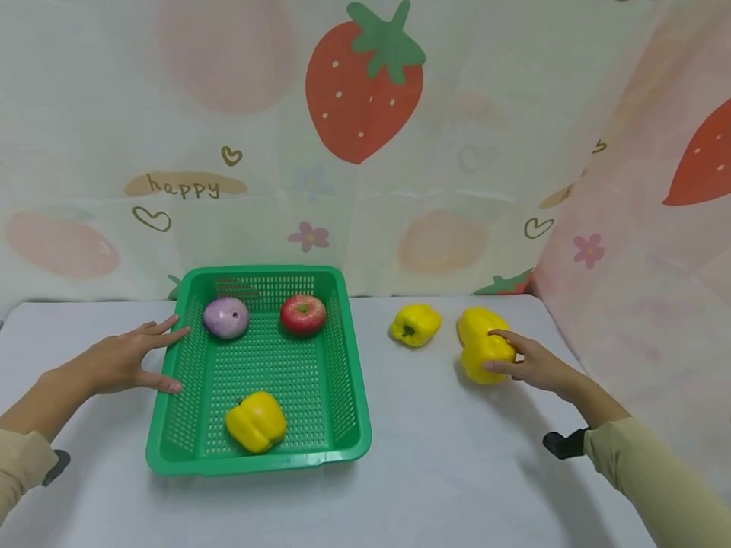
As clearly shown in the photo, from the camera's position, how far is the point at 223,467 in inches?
17.00

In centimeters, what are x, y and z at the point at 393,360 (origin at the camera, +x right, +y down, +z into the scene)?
(4.9, 17.0, 70.0)

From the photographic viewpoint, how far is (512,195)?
0.617 m

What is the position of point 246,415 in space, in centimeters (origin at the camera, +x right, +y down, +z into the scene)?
(-15.9, 21.0, 51.1)

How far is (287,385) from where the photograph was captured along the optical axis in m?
0.624

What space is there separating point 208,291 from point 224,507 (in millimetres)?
353

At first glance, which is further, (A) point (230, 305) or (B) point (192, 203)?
(A) point (230, 305)

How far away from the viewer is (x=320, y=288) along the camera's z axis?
68.7 centimetres

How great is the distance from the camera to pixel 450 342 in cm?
74.6

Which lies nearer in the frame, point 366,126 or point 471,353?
point 366,126

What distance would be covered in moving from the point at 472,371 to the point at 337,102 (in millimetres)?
485

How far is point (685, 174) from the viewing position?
56.6 centimetres

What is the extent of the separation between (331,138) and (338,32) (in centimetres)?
12.9

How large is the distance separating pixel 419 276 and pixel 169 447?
0.515 metres

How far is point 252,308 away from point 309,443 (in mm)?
274

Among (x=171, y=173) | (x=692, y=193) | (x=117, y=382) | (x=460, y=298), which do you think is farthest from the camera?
(x=460, y=298)

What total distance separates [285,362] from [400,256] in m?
0.288

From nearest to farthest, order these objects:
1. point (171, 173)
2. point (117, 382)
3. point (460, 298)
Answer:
point (117, 382), point (171, 173), point (460, 298)

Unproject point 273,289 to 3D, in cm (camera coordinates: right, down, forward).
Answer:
(-16.4, 3.1, 68.5)

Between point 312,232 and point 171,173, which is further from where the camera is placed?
point 312,232

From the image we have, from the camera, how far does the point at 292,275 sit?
2.227 feet

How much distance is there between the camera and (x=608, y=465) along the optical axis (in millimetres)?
459

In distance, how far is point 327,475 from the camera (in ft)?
1.779
